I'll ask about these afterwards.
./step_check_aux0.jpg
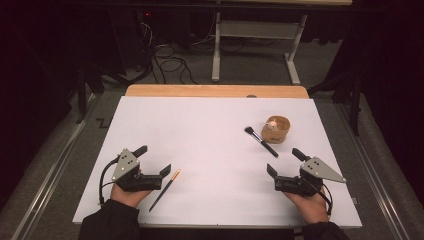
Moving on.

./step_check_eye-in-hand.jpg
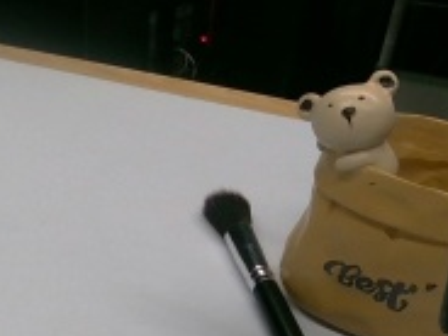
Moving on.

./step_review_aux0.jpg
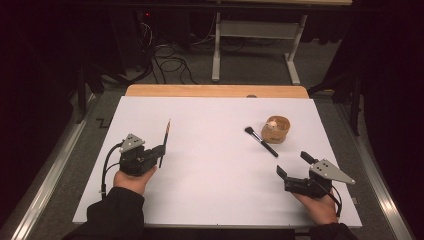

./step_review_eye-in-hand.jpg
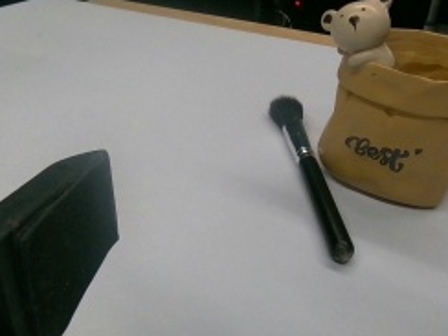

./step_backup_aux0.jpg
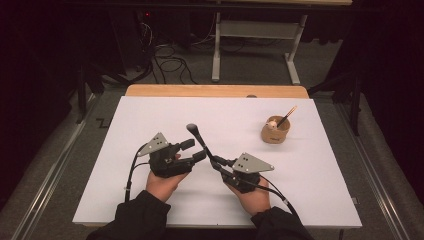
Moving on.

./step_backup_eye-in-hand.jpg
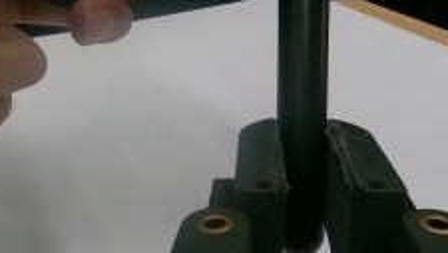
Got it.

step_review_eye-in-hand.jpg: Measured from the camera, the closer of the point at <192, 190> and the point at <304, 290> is the point at <304, 290>.
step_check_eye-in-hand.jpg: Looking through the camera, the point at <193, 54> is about 2.122 m away.
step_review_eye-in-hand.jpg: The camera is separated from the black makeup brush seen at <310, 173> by 0.225 m.
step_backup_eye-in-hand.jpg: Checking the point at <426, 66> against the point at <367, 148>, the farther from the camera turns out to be the point at <426, 66>.
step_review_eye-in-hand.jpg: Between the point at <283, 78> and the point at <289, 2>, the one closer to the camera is the point at <283, 78>.
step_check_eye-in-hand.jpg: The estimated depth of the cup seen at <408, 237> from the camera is 0.199 m.
